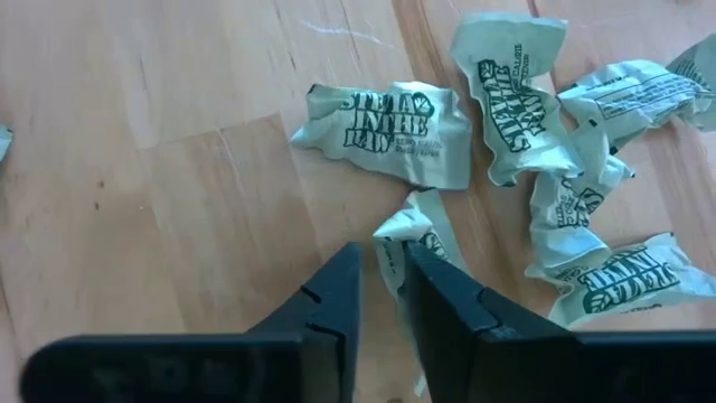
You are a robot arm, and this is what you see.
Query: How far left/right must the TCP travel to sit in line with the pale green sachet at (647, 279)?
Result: Approximately 7.3 centimetres to the right.
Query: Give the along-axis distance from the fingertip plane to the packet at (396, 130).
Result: That'd be 0.9 centimetres.
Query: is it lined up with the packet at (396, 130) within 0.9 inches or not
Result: no
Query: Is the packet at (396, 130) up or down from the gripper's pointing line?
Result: Move the gripper up.
